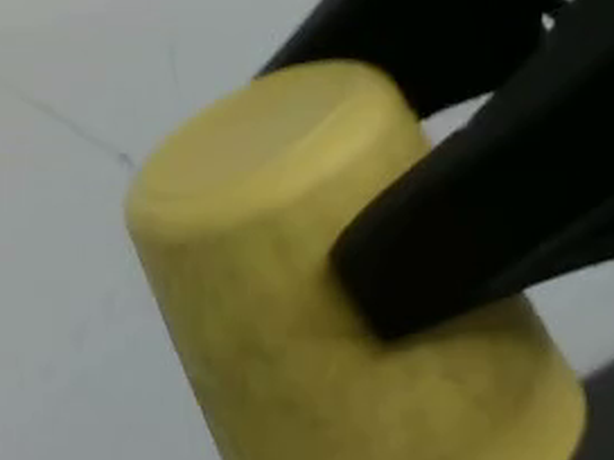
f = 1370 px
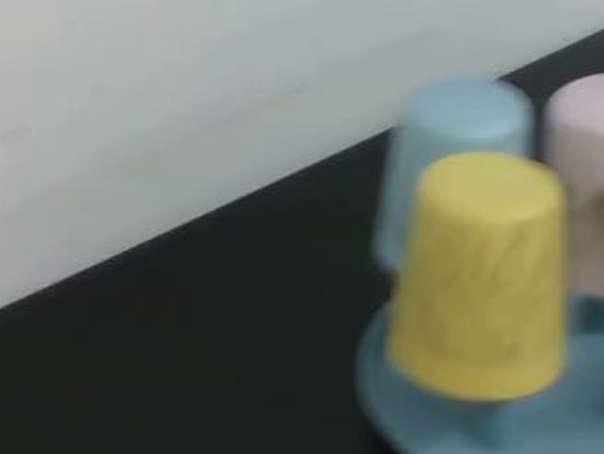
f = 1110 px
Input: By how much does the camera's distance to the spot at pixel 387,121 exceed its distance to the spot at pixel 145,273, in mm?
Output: 110 millimeters
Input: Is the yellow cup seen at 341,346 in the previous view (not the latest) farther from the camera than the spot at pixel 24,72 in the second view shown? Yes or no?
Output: No
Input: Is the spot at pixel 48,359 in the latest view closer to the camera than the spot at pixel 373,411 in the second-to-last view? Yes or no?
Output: No
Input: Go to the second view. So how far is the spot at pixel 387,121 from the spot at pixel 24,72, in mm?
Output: 302 millimeters
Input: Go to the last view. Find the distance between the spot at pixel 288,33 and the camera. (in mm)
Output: 730 millimeters
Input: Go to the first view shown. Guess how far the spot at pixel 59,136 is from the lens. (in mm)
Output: 653 millimeters
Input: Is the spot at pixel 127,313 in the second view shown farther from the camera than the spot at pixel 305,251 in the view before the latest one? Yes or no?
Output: Yes
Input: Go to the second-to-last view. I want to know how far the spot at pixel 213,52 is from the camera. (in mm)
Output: 719 millimeters
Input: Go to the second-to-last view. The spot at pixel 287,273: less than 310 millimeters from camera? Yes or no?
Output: Yes
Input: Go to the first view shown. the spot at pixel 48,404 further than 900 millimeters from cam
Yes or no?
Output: No
